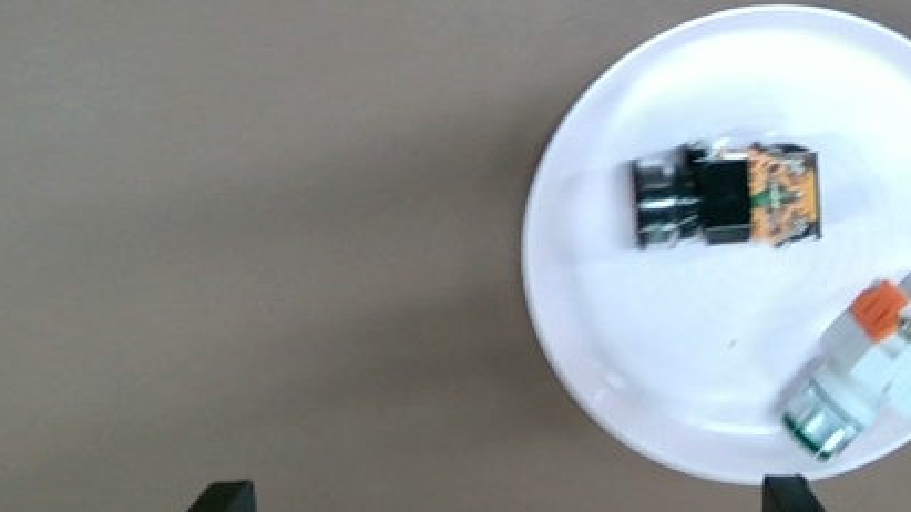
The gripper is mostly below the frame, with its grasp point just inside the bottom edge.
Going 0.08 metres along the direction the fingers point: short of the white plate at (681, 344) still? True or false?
True

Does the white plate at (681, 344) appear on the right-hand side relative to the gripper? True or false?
True

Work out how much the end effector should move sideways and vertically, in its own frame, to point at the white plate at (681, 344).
Right: 0.059 metres, down: 0.027 metres

